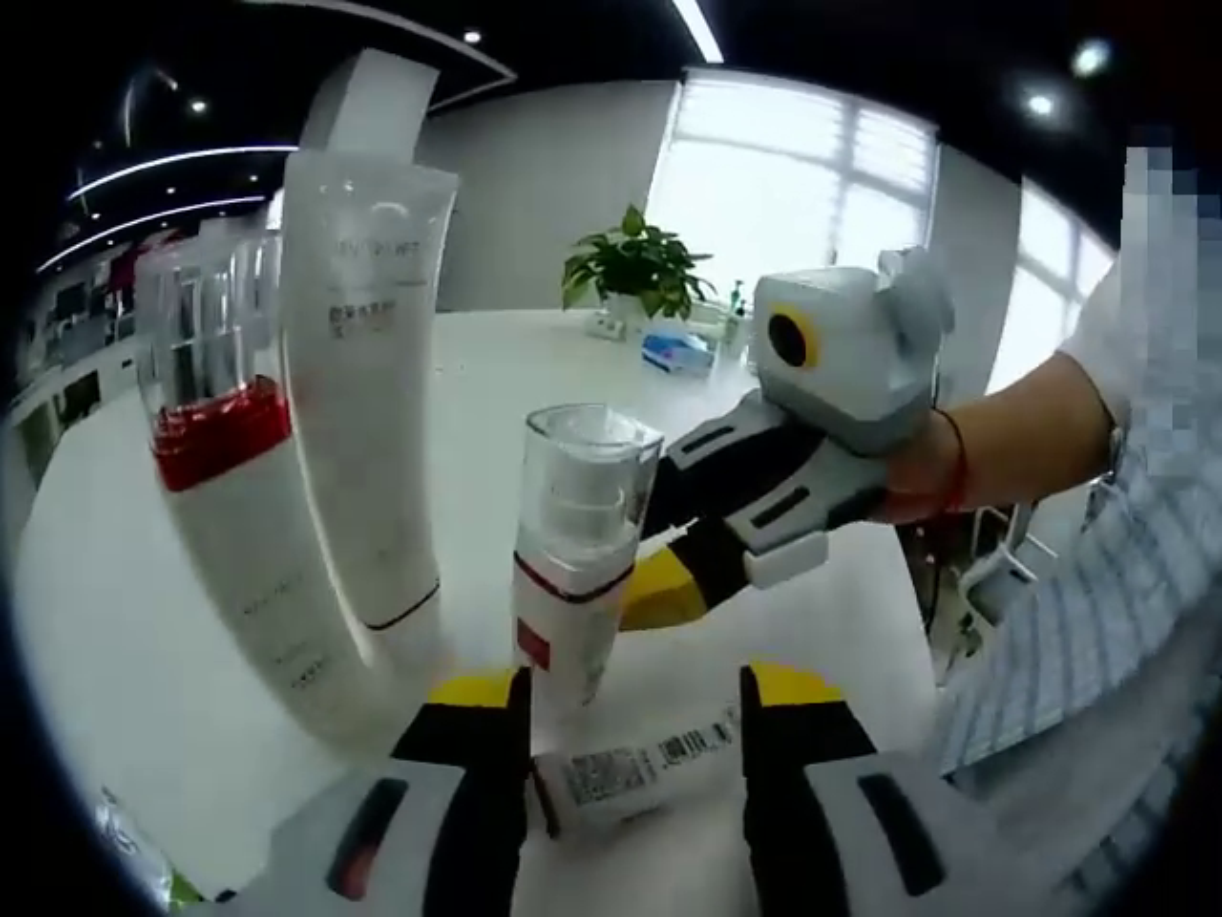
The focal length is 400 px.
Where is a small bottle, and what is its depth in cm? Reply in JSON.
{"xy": [592, 459], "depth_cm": 9.3}
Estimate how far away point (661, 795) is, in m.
0.10
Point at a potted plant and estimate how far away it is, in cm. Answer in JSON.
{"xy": [638, 266], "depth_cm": 93.9}
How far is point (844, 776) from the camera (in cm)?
5.2
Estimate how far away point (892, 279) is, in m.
0.11
